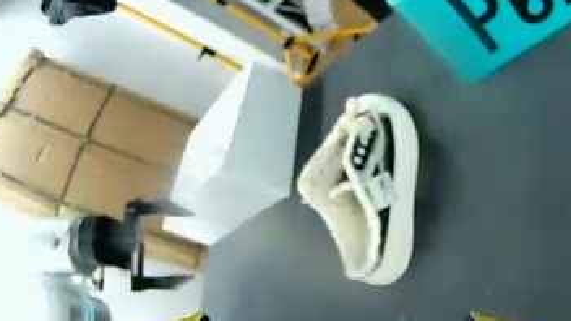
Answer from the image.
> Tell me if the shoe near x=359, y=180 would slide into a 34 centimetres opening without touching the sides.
yes
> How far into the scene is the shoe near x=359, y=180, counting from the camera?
363 millimetres
